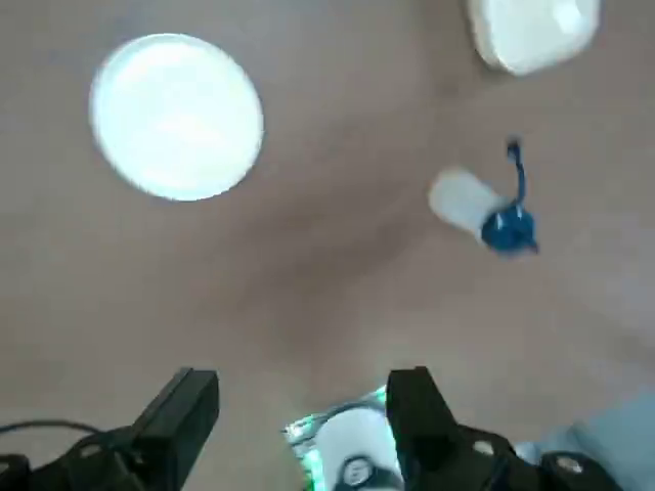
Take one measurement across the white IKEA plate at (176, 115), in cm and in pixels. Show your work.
Real span: about 18.3 cm
Opposite edges: (177, 34), (177, 199)
Span in pixels = 199 - 34 = 165 px
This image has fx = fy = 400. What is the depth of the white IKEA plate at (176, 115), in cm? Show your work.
Depth = focal length * real span / span in pixels = 400 * 18.3 / 165 = 44.4 cm
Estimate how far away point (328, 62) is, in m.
0.469
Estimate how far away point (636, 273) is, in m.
0.666
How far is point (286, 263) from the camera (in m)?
0.565
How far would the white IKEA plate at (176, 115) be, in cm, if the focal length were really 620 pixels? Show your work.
Depth = focal length * real span / span in pixels = 620 * 18.3 / 165 = 68.8 cm
